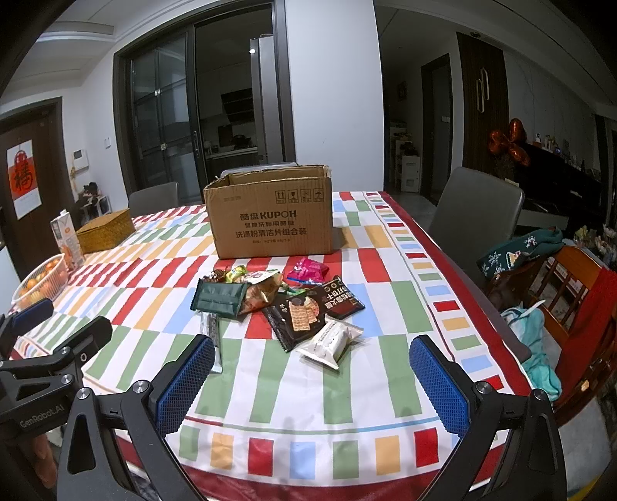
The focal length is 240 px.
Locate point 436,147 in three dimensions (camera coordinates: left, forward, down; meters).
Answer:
(-1.854, 2.884, -1.761)

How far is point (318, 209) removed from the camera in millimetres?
407

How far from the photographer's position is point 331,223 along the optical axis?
424 mm

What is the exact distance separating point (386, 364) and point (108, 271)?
2.237 ft

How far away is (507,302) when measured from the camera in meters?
0.478

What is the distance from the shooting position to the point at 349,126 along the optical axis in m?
1.351

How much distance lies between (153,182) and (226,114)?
87.13 inches

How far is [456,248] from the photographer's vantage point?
78.3 centimetres

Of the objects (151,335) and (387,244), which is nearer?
(151,335)

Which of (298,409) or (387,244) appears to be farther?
(387,244)

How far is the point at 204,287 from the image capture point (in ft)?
1.123

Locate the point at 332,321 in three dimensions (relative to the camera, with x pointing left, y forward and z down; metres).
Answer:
(-0.024, 0.274, 0.065)

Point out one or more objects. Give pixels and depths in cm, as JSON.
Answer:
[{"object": "open brown cardboard box", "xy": [272, 215], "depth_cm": 41.4}]

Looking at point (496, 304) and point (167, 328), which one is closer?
point (167, 328)

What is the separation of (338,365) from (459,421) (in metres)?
0.204

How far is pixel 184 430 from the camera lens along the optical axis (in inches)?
6.84

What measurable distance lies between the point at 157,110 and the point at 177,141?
37.6 centimetres

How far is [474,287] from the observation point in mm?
334
